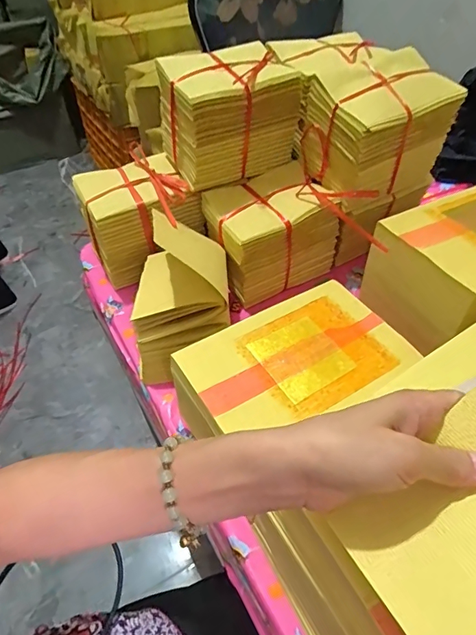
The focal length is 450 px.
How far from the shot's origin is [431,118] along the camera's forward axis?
572mm

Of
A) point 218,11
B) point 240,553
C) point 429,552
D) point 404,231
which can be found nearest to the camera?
point 429,552

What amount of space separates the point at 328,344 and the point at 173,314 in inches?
7.18

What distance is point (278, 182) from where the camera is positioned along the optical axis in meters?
0.682

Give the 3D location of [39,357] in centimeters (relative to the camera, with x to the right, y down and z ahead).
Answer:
(-68.5, 13.8, 154.1)

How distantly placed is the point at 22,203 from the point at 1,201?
0.540 feet

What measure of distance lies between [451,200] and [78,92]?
190.0 cm

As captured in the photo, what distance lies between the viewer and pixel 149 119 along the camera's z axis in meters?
1.582

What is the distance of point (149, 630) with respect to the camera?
0.532 meters

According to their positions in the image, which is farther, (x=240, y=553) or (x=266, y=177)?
(x=266, y=177)

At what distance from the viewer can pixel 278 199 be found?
2.103ft

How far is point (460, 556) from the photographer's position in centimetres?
22.9

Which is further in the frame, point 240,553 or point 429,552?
point 240,553

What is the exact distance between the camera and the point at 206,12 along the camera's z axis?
1.166 metres

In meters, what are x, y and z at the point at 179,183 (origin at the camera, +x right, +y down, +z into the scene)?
(-0.084, -0.193, 0.643)

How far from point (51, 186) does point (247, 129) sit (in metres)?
1.807

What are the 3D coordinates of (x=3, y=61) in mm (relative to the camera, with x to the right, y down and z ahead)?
(-1107, -1207, 2105)

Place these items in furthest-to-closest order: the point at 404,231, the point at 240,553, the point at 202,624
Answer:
the point at 202,624
the point at 404,231
the point at 240,553

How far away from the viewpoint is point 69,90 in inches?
80.14

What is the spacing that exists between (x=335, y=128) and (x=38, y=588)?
1194 mm

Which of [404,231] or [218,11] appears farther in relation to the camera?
[218,11]

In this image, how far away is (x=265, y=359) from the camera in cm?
48.4

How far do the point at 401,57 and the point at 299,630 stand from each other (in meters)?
0.682
